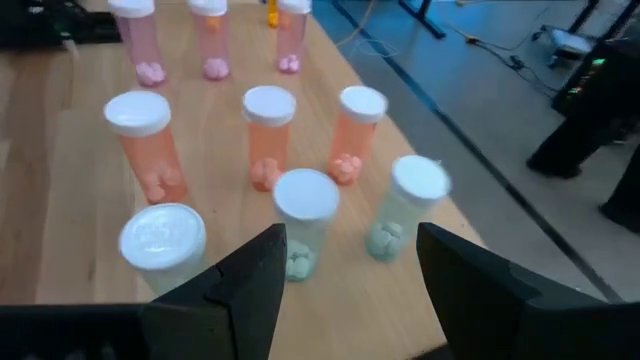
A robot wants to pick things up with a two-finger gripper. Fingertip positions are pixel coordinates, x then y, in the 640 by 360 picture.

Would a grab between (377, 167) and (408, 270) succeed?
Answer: Yes

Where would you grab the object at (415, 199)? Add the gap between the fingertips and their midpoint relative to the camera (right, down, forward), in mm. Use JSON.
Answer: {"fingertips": [[358, 190], [443, 237]], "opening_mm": 49, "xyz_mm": [38, 17, 169]}

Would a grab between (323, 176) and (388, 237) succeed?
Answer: No

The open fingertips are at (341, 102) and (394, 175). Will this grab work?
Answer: Yes

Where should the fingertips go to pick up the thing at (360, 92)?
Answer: [[316, 128], [390, 148]]

